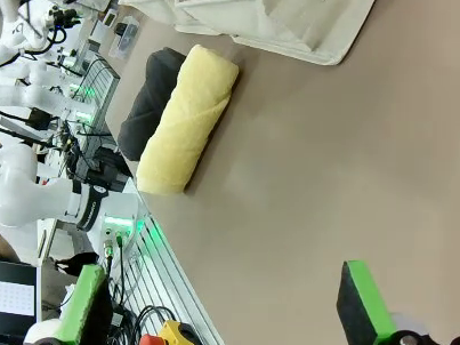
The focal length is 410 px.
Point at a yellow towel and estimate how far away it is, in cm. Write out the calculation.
Position in the image: (200, 97)
Edge pixels: (155, 193), (217, 56)
Apparent size = √((217 − 155)² + (193 − 56)²) = 150 px
Real size ≈ 21.1 cm
Depth = focal length × real size ÷ apparent size = 410 × 21.1 ÷ 150 = 57.7 cm
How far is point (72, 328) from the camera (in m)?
0.103
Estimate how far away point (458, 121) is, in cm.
28.5
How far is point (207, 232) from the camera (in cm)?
52.8
